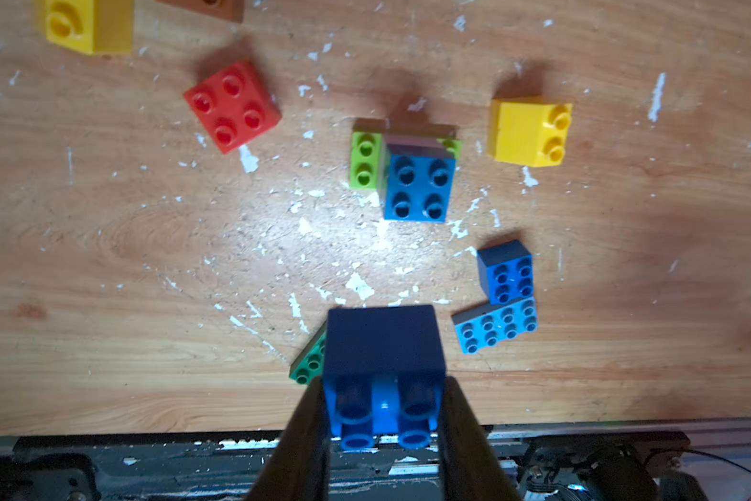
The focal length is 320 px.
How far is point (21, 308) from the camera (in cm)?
20.6
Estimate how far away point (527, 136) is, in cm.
17.6
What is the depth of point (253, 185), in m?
0.193
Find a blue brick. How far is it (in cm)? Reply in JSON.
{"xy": [386, 359], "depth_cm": 8.3}
